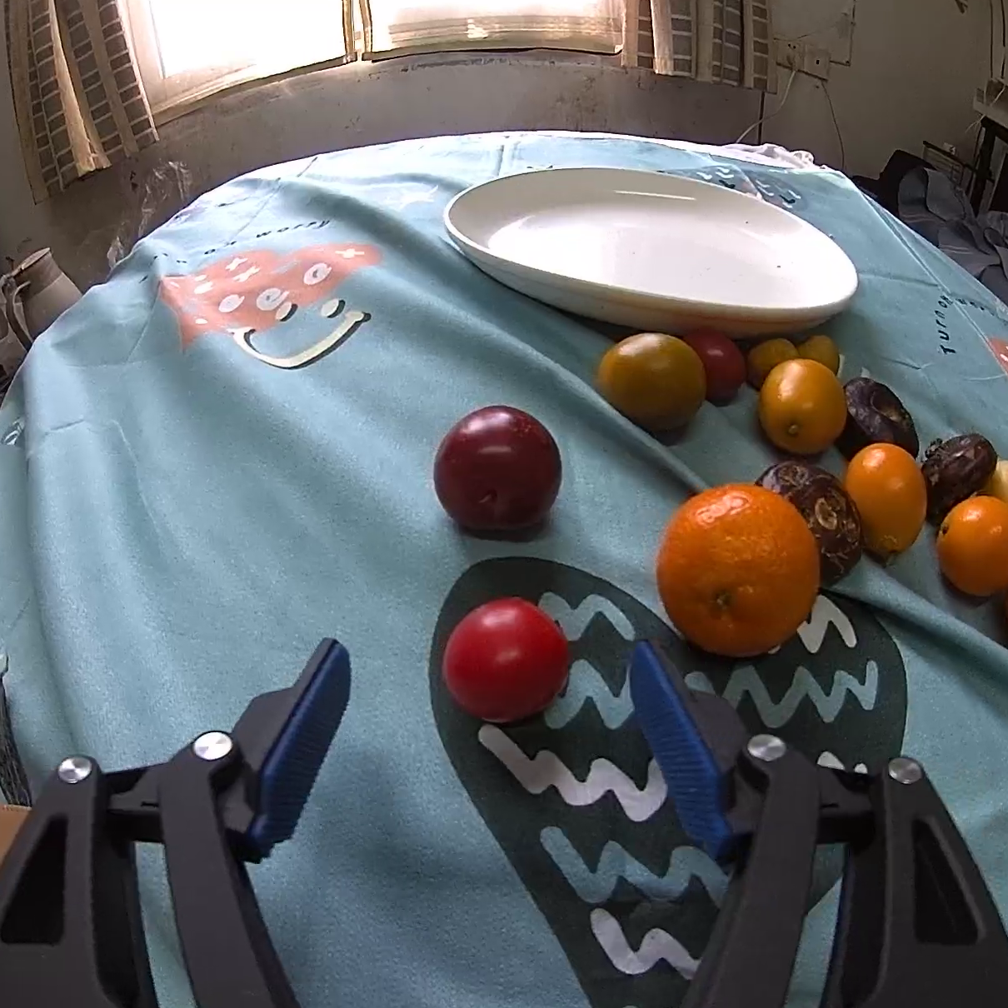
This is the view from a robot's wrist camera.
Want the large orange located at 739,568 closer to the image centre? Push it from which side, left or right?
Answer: Right.
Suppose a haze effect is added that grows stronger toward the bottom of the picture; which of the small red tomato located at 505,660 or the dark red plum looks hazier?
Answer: The small red tomato.
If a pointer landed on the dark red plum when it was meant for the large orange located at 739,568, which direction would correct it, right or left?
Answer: Right.
